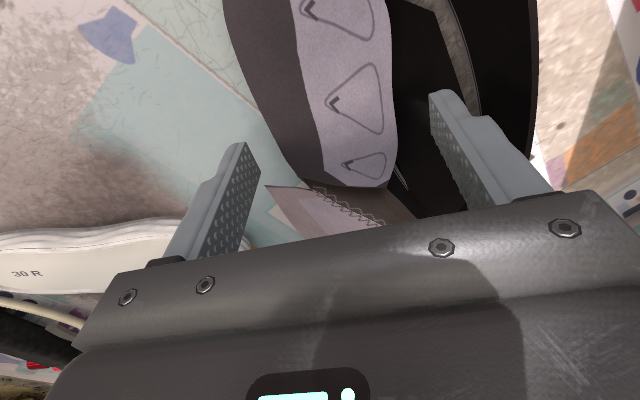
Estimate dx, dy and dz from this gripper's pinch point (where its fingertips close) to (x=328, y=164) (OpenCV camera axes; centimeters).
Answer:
(-0.3, 1.1, 2.5)

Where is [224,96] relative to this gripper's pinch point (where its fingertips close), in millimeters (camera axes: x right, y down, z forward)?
(-66, -32, 39)

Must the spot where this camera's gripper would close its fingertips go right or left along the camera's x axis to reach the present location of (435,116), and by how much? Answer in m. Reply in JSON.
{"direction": "right", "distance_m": 0.039}

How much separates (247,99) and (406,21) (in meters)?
0.10

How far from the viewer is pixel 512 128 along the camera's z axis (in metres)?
0.18

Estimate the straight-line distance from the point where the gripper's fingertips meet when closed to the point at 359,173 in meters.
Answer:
0.04

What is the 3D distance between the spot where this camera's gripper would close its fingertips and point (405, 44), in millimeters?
73

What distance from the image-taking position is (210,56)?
0.17 metres

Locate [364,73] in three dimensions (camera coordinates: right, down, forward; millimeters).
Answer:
(20, -57, 140)

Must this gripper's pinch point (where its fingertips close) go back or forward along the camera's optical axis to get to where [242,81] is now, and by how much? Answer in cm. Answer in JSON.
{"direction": "forward", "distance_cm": 3.4}

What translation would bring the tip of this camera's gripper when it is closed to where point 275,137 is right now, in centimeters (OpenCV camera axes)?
(-3.1, -0.1, 0.8)

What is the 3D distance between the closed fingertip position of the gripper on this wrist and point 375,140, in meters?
0.03

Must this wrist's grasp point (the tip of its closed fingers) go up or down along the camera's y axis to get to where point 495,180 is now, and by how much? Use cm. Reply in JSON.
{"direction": "down", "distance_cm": 2.5}

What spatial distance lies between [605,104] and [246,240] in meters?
0.29

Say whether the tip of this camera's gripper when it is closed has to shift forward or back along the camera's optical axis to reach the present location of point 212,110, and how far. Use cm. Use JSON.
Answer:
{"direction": "forward", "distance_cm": 4.4}

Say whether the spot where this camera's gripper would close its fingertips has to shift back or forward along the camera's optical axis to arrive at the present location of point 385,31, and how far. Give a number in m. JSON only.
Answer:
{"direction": "back", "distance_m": 0.019}

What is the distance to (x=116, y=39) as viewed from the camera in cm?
16.1

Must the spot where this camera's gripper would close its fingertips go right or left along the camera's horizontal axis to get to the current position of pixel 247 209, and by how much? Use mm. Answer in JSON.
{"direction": "left", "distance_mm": 41}

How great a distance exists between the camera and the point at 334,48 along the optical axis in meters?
0.13

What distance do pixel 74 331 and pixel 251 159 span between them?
0.37 metres
